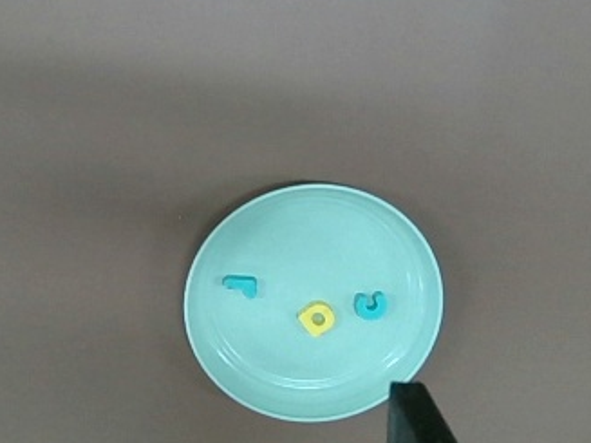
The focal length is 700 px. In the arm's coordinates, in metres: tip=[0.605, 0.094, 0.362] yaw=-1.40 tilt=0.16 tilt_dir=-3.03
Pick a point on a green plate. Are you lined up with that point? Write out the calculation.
Green plate: at (259, 369)
Spot straight below the gripper: (217, 93)
Offset right in the image ≈ 0.028 m
Offset up in the image ≈ -0.223 m
Image right, in the arm's axes = (cos(yaw), sin(yaw)) = (cos(-1.40), sin(-1.40)) = (0.170, -0.985)
Image up, in the arm's axes = (-sin(yaw), cos(yaw)) = (0.985, 0.170)
Move = offset right * image right + offset up * image up = 0.028 * (0.170, -0.985) + (-0.223) * (0.985, 0.170) = (-0.215, -0.065) m
Goal = tip + move = (0.605, 0.094) + (-0.215, -0.065) = (0.390, 0.029) m
Length of the move = sqrt((-0.215)^2 + (-0.065)^2) = 0.225 m
Lined up (within 0.02 m)? 0.225 >= 0.02, so no
